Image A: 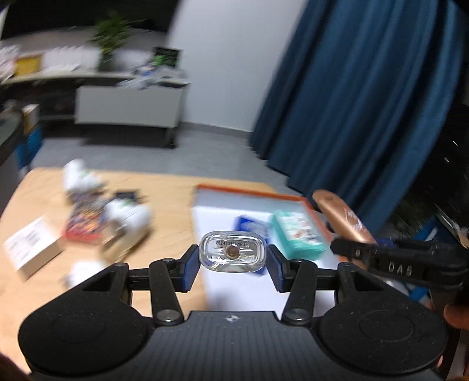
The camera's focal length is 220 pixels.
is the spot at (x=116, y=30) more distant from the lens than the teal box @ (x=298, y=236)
Yes.
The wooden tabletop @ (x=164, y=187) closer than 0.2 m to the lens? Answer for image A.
No.
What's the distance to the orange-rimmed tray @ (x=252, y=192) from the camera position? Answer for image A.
It's about 0.414 m away.
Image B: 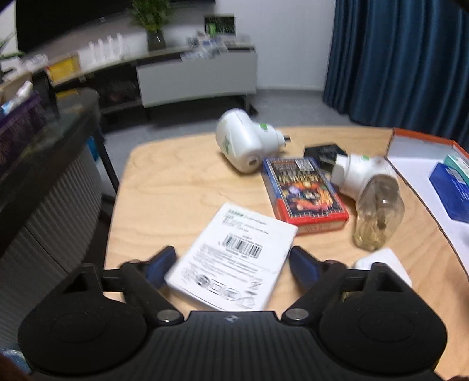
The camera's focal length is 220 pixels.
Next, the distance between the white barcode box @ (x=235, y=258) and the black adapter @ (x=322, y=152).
0.175 m
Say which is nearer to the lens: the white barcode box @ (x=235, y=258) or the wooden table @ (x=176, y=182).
The nearer one is the white barcode box.
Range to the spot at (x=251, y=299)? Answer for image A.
Looks like 0.275 m.
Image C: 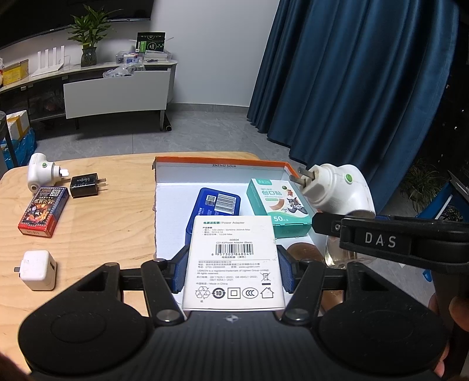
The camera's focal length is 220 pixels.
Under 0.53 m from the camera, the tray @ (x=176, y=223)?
Yes.
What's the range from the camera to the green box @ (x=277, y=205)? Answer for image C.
Roughly 0.308 m from the viewpoint.
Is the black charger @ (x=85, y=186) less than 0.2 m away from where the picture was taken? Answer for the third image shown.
No.
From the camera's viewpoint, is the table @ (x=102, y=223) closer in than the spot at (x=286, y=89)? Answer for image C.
Yes.
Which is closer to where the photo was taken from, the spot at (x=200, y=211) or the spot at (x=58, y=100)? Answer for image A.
That would be the spot at (x=200, y=211).
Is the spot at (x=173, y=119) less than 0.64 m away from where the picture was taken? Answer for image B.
No.
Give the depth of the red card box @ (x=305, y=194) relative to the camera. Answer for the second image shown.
Estimated at 0.186 m.
